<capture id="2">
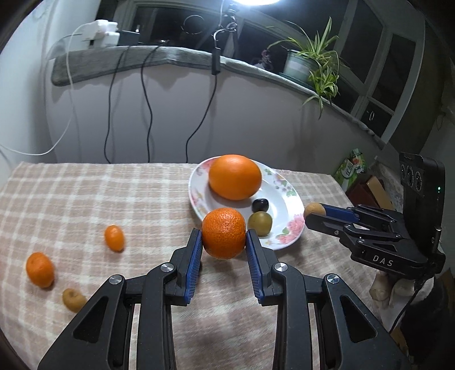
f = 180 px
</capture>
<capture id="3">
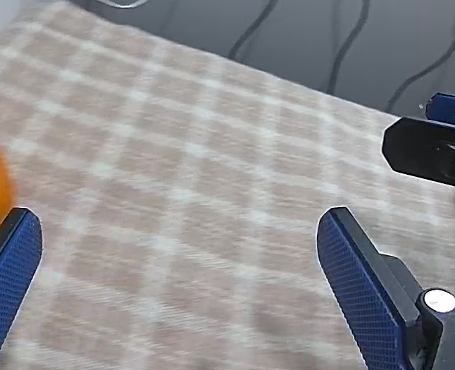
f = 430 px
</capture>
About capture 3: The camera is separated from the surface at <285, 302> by 9.1 in.
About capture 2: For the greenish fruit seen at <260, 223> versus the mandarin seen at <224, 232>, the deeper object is the greenish fruit.
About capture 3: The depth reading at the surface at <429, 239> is 11.7 in.
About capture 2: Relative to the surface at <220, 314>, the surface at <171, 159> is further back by 13.8 in.
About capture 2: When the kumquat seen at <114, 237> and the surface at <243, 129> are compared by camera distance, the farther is the surface at <243, 129>.
